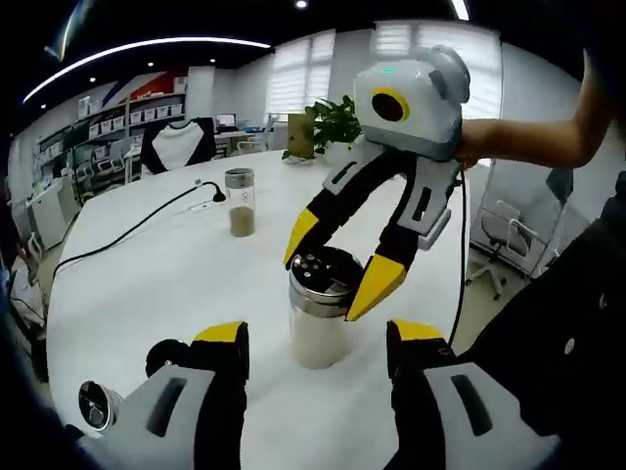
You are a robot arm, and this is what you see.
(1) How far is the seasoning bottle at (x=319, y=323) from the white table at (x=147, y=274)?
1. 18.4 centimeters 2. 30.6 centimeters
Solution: 2
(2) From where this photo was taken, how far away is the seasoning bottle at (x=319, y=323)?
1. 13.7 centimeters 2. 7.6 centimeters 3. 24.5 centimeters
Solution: 1
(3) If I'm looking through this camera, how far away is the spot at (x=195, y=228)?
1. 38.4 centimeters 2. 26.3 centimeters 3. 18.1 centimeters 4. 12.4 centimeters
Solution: 1
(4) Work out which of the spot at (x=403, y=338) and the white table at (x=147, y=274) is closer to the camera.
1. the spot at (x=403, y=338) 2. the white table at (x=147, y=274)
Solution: 1
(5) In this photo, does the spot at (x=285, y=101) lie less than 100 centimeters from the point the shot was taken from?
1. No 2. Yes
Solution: 1
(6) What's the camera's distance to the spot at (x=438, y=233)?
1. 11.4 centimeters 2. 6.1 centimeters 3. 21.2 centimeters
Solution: 1
